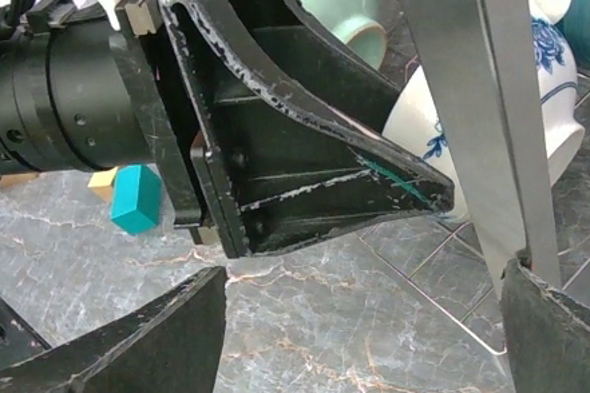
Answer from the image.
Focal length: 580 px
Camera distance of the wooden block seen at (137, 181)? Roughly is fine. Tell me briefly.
Roughly 45 cm from the viewpoint.
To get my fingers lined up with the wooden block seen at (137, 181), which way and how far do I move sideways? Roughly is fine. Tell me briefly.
From here, 18 cm left.
